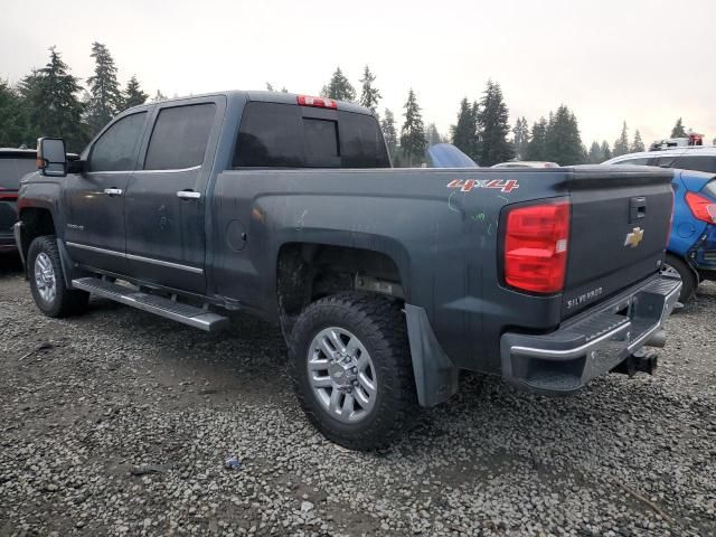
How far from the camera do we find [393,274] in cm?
285

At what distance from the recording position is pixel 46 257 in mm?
5398

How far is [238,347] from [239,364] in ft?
1.28

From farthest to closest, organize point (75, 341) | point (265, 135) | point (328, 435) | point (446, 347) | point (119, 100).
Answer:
point (119, 100), point (75, 341), point (265, 135), point (328, 435), point (446, 347)

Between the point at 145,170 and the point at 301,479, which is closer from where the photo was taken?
the point at 301,479

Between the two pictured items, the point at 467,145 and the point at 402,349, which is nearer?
the point at 402,349

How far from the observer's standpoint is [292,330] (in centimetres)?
312

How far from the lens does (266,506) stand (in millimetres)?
2455

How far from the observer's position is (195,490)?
8.41 ft

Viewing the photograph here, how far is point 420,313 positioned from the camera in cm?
251

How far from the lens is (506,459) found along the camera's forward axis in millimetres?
2857

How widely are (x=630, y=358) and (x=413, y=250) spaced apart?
1450 mm

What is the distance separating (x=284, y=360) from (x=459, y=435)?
170cm

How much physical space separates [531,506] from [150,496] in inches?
71.4

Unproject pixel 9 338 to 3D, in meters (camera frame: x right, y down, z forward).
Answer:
(-3.18, 0.64, 4.80)

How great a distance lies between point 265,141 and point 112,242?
1.76 meters

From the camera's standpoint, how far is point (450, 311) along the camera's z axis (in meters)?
2.41

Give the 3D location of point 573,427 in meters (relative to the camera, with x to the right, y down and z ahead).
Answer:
(1.30, 0.96, 3.17)

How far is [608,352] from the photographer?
7.80 feet

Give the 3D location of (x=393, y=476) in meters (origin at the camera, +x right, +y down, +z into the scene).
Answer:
(0.18, 1.06, 2.70)

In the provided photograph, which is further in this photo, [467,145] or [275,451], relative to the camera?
[467,145]

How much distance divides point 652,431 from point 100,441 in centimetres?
324

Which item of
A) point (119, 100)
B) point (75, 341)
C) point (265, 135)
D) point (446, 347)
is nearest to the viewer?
point (446, 347)
